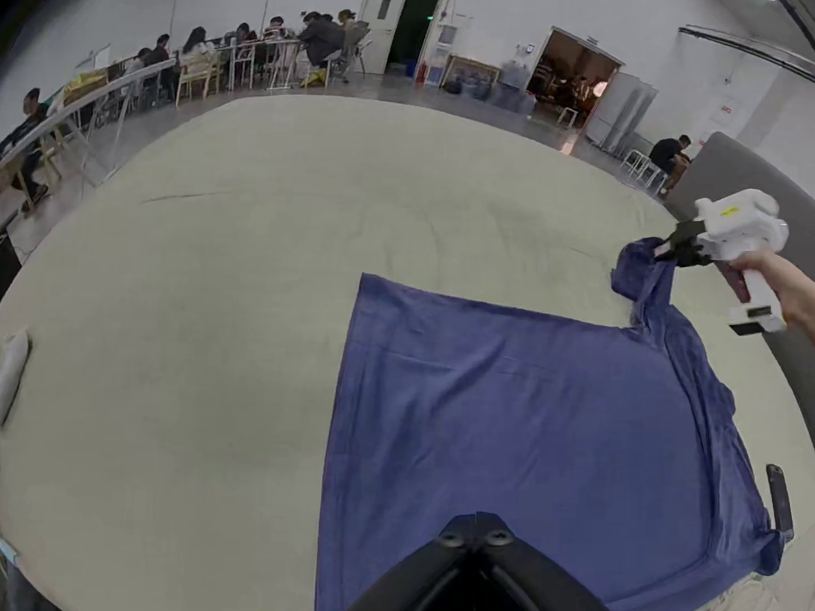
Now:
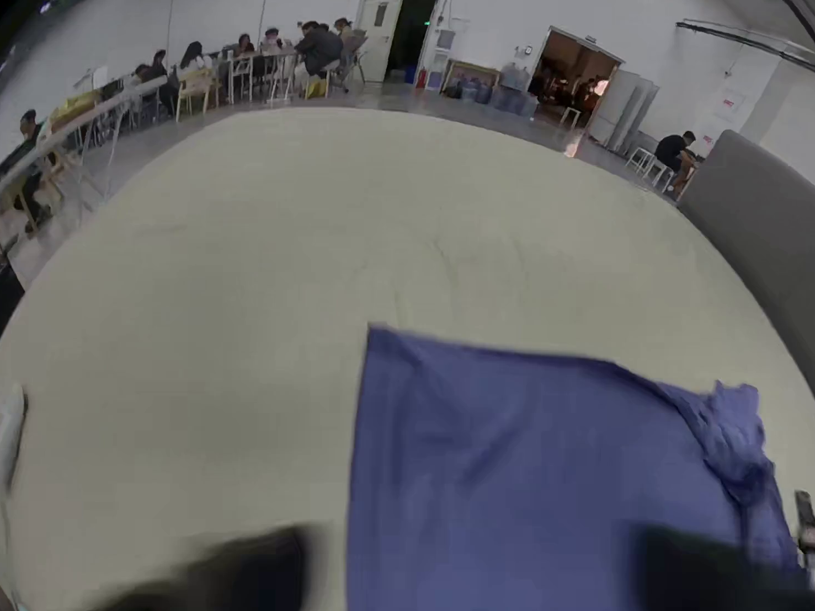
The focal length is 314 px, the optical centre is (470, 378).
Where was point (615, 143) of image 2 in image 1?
[611, 144]
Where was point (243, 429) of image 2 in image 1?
[243, 358]
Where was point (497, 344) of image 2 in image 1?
[477, 300]
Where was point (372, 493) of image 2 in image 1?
[356, 413]
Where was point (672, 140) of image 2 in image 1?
[668, 144]
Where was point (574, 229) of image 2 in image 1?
[557, 213]
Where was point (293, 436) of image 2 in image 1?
[288, 364]
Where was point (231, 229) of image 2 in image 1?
[239, 197]
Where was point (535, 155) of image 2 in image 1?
[526, 148]
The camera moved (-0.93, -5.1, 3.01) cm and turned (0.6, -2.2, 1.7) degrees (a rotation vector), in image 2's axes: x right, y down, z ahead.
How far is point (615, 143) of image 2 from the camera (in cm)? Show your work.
Match in image 1: (611, 144)
Lens distortion: too large to triangulate
Estimated depth ≈ 450.7 cm
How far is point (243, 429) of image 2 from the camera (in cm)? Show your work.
Match in image 1: (243, 358)
Lens distortion: too large to triangulate
Estimated depth ≈ 20.9 cm
